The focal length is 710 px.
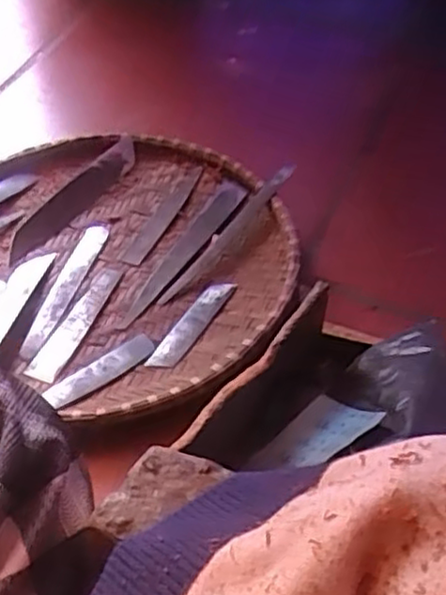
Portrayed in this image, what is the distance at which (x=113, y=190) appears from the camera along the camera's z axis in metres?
0.678

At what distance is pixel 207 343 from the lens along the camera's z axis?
0.543 meters

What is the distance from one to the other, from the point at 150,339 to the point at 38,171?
23.4 centimetres

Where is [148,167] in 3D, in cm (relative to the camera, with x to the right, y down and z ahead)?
(-7.1, -11.9, 68.8)

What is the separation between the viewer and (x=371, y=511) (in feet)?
0.768

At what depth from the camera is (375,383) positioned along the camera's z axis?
0.415m

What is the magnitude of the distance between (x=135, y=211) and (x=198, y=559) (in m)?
0.438

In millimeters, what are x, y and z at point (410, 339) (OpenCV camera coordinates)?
(108, 26, 428)

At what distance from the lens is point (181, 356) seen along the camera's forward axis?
53.5cm

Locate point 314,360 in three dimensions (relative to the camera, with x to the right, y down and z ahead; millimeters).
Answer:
(57, 41, 455)

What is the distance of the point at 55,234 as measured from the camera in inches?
24.92

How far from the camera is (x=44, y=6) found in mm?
957

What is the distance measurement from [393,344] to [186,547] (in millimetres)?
210

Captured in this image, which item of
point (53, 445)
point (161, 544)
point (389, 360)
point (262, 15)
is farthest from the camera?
point (262, 15)

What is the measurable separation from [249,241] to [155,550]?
0.375m

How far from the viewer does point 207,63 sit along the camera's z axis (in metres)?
0.902

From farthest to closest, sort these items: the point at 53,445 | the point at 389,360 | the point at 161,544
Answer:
the point at 389,360 → the point at 53,445 → the point at 161,544

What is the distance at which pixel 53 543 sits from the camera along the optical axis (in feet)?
1.048

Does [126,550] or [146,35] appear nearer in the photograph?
[126,550]

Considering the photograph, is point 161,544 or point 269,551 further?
point 161,544

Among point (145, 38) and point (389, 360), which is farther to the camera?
point (145, 38)

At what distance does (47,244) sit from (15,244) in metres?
0.028

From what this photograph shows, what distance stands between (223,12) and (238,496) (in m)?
0.732
